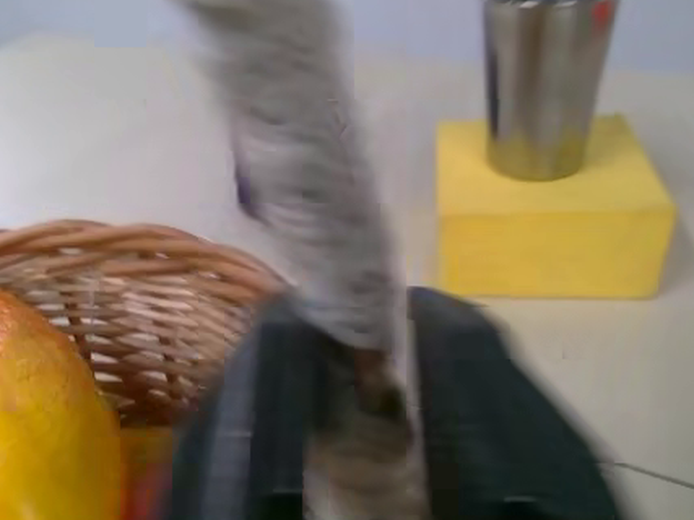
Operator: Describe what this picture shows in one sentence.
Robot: A dark gripper holds a blurry greyish-white object above a pale surface, with fruit in a wicker container on the left and a shiny metal cup on a yellow block at the upper right.
Operator: Estimate, in the real 3D scene, the distance from the spot at <101, 280> to the spot at <184, 234>. Answer in inches.
Robot: 1.4
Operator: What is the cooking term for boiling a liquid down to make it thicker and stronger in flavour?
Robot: Reducing
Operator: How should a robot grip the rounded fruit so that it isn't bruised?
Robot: Gently, with light pressure
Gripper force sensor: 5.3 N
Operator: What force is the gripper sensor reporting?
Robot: 5.3 N
Operator: Measure the straight-line distance from the steel cup at <543, 65> to the spot at <91, 254>. Answer in inches.
Robot: 7.9
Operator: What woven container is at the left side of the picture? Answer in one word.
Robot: Basket
Operator: Which is the more faraway one, the steel cup at <543, 65> or the spot at <91, 254>?
Robot: steel cup at <543, 65>
